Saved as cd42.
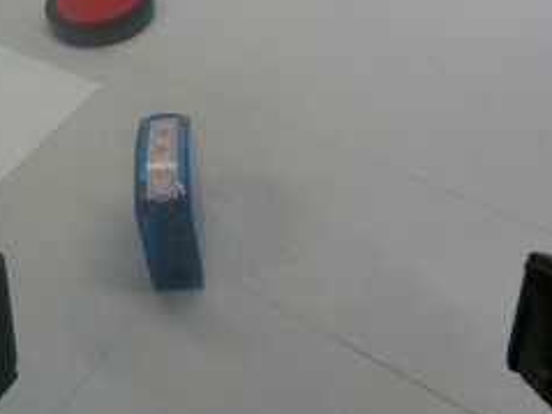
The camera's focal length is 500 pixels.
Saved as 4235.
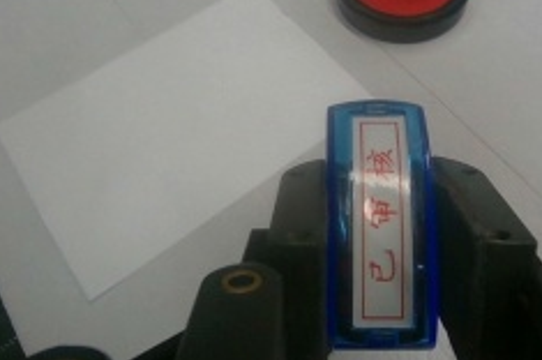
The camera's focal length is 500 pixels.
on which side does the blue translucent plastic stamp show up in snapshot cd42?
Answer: Left
